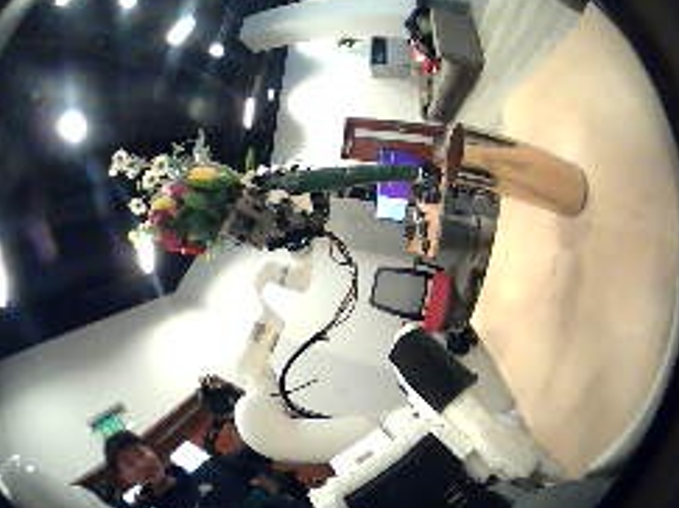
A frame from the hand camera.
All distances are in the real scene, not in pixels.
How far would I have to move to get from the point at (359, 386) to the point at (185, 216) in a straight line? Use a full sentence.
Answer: The distance separating the point at (359, 386) and the point at (185, 216) is roughly 1.89 m.
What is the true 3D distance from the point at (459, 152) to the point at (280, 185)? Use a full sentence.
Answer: The real-world distance between the point at (459, 152) and the point at (280, 185) is approximately 0.30 m.
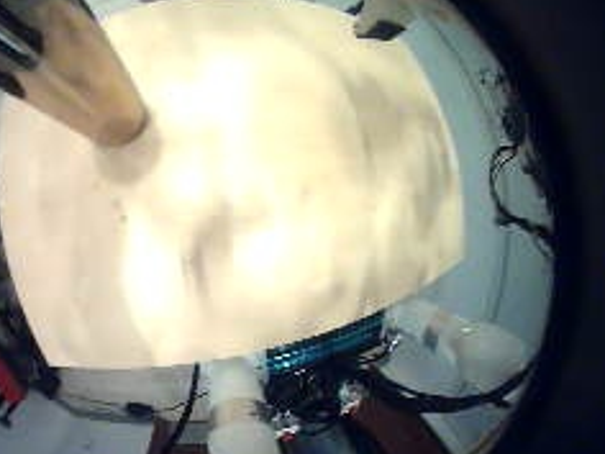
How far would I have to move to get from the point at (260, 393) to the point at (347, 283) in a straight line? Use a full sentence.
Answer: The distance separating the point at (260, 393) and the point at (347, 283) is roughly 0.25 m.
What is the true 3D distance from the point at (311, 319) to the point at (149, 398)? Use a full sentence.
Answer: The real-world distance between the point at (311, 319) and the point at (149, 398) is approximately 1.36 m.
